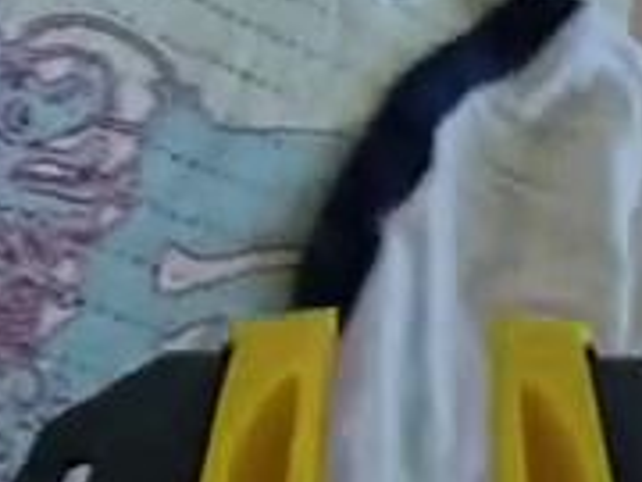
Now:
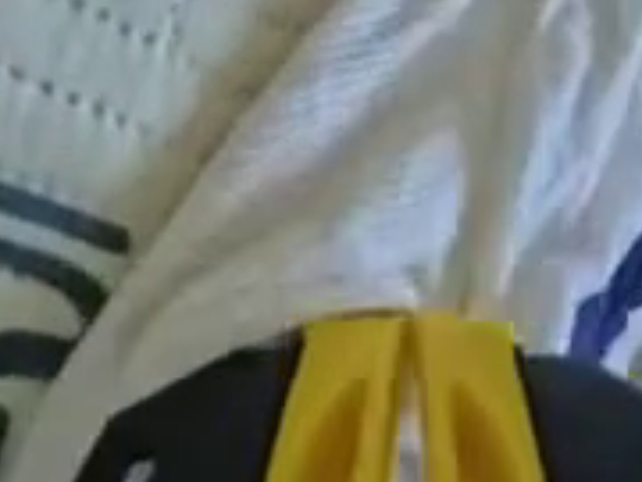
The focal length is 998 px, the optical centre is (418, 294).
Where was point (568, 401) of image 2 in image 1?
moved
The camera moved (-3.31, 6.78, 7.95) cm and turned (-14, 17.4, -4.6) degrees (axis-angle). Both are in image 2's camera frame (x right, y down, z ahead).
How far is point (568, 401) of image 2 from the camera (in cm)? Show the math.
Match in image 1: it moved, so can't triangulate
Depth by eye: about 10.6 cm
